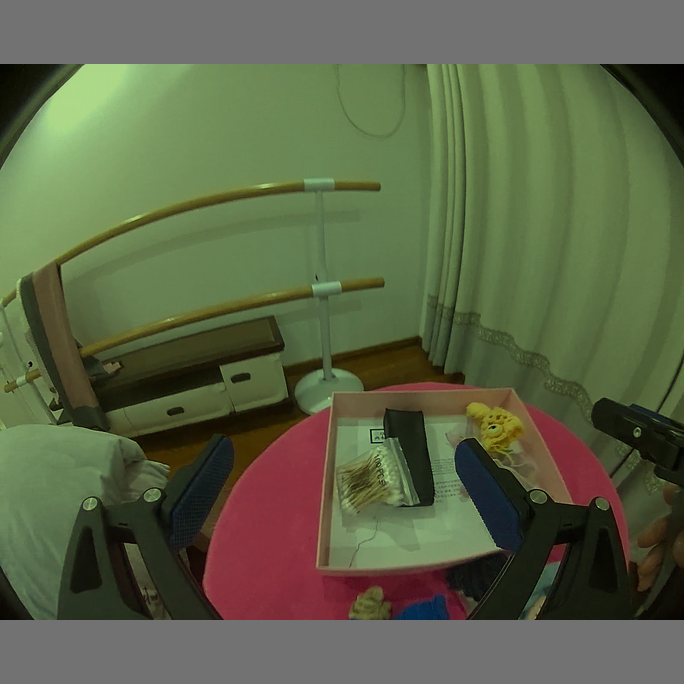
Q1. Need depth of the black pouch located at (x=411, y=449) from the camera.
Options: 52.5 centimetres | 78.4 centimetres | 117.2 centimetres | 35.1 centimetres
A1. 35.1 centimetres

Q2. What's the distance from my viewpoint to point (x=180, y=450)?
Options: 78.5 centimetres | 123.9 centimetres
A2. 123.9 centimetres

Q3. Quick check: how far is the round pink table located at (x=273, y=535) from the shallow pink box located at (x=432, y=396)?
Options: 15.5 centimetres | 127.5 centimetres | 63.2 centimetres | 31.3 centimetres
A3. 31.3 centimetres

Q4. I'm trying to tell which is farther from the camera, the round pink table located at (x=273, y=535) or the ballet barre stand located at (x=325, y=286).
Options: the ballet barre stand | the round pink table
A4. the ballet barre stand

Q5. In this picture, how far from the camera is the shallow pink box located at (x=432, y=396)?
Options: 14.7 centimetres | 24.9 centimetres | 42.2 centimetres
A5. 42.2 centimetres

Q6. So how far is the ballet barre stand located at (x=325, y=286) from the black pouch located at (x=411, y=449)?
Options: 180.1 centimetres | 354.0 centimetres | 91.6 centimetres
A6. 91.6 centimetres

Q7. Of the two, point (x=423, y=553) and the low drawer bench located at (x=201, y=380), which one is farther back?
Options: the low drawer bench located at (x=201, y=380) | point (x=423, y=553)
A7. the low drawer bench located at (x=201, y=380)

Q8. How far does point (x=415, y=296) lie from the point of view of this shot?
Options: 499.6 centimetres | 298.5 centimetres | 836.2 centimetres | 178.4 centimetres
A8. 178.4 centimetres

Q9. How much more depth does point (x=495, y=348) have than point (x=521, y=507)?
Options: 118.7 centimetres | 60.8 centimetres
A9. 118.7 centimetres

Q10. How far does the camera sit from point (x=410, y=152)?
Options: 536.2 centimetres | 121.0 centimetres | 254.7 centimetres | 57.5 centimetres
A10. 121.0 centimetres

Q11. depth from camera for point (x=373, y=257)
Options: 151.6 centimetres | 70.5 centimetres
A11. 151.6 centimetres

